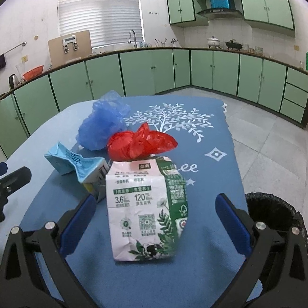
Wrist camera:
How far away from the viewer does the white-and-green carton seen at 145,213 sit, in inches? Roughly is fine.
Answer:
4 inches
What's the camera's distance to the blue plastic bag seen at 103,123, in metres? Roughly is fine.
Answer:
0.19 metres
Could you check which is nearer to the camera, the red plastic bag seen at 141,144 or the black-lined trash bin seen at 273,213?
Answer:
the red plastic bag
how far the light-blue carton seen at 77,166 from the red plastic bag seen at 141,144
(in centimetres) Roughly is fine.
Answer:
8 centimetres
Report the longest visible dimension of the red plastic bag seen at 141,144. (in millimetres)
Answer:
83 millimetres
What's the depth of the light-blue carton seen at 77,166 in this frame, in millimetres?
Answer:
144 millimetres
